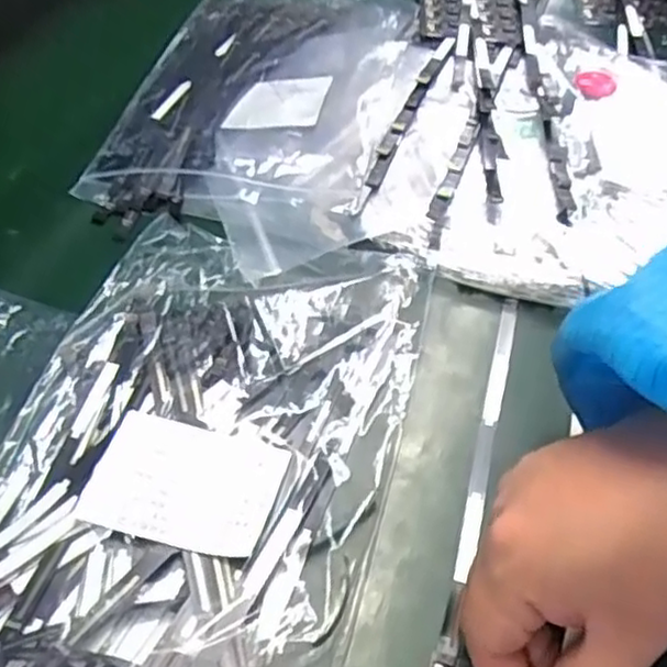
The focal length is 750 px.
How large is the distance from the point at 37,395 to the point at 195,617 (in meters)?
0.123

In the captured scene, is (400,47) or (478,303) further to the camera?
(400,47)

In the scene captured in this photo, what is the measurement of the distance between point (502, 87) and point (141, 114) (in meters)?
0.216

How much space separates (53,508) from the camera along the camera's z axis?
11.15 inches

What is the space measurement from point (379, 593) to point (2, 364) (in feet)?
0.621

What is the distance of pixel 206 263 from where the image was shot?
0.369 meters

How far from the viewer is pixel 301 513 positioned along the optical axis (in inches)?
11.06

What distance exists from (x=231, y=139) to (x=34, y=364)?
0.579 feet

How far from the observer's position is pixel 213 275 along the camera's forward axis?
0.365m

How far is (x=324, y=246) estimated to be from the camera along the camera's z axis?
37.2 cm

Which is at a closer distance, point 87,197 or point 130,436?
point 130,436

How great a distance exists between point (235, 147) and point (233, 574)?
0.815 feet

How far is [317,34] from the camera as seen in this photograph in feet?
1.620

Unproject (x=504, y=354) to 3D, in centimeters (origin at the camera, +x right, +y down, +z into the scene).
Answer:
(7.7, 0.9, 34.0)

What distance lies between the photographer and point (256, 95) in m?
0.445

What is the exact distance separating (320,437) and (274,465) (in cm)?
2.2

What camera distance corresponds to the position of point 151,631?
0.254m

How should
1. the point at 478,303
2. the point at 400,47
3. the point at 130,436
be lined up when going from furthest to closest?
the point at 400,47, the point at 478,303, the point at 130,436

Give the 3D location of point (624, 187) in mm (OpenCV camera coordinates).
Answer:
(150, -76, 388)

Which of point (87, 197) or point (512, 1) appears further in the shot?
point (512, 1)

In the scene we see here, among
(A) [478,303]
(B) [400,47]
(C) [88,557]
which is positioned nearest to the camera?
(C) [88,557]

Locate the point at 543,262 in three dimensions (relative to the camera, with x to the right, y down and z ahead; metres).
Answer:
(0.100, -0.034, 0.357)

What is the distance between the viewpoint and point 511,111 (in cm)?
43.1
